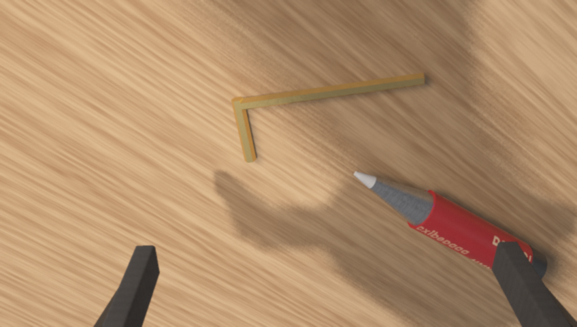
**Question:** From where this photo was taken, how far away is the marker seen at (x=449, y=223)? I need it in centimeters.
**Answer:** Approximately 20.1 cm.

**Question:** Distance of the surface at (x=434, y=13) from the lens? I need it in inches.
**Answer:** Roughly 7.0 in.

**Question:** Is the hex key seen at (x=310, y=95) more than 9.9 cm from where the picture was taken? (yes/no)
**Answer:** Yes

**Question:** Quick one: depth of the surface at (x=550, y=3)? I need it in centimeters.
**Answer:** Somewhere near 17.5 cm.

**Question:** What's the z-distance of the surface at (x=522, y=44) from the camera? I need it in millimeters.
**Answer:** Close to 182 mm.

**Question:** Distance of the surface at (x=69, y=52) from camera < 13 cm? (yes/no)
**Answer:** No

